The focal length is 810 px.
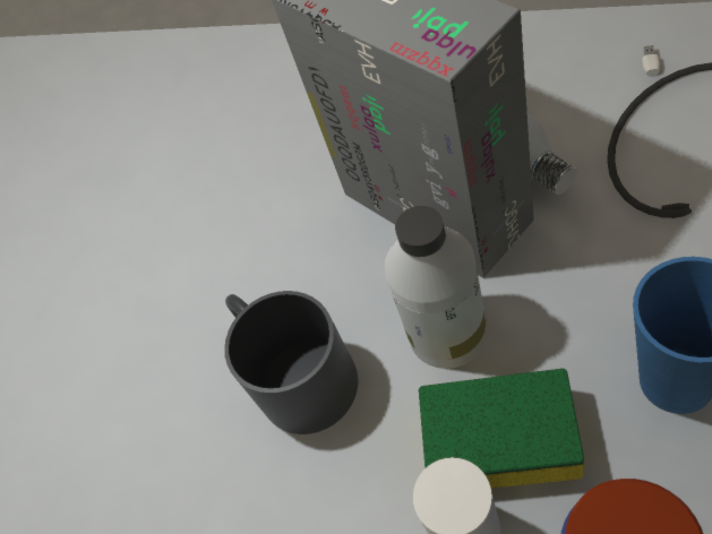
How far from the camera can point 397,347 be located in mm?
625

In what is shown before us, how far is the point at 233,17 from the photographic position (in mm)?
2322

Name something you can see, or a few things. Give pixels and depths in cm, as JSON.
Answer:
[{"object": "sponge", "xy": [505, 427], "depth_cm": 53.6}, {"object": "plug", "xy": [650, 61], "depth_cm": 70.7}, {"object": "box", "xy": [419, 101], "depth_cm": 50.1}, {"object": "cylinder", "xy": [457, 507], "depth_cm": 47.5}]

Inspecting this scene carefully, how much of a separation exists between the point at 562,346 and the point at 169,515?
0.312 meters

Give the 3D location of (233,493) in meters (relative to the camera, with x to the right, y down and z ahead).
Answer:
(-0.089, 0.165, 0.591)

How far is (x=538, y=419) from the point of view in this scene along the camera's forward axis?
0.534 meters

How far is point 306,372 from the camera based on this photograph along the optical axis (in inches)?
24.64

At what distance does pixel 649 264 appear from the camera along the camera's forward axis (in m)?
0.616

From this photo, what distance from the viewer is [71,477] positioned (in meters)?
0.626

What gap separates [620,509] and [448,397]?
0.156 meters

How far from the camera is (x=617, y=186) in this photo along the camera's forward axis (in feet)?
2.138

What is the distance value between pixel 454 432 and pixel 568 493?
8.6 cm

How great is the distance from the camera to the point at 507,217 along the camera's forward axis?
61.6 cm

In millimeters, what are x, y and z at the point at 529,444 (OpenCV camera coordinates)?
(112, 115, 526)

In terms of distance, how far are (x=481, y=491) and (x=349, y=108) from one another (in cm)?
27.6
